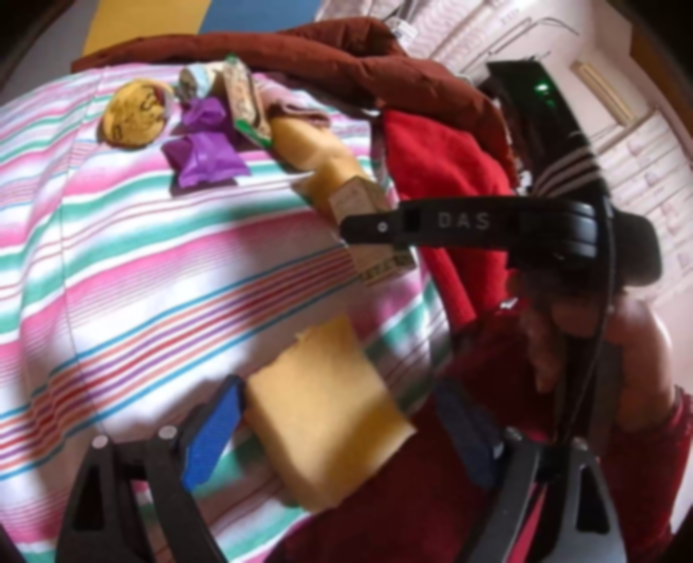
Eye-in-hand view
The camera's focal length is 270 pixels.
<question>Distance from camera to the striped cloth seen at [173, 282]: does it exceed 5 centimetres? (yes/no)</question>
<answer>yes</answer>
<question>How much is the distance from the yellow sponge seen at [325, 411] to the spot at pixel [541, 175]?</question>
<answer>About 13.4 centimetres apart.</answer>
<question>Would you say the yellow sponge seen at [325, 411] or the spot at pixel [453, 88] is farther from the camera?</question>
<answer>It's the spot at pixel [453, 88].</answer>
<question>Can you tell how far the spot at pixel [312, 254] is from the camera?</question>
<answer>Roughly 19.1 centimetres from the viewpoint.</answer>
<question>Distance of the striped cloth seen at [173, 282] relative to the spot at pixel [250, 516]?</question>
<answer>Estimated: 13.4 centimetres.</answer>
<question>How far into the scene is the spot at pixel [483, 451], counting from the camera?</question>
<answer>Roughly 6.6 centimetres from the viewpoint.</answer>
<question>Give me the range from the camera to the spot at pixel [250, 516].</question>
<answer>I'd say 9.9 centimetres.</answer>
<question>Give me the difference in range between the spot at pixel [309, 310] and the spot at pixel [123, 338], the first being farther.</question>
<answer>7.0 centimetres.</answer>
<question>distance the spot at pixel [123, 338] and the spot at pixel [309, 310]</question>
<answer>The distance is about 11.3 centimetres.</answer>
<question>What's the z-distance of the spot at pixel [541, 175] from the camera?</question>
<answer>The spot at pixel [541, 175] sits about 7.4 centimetres away.</answer>
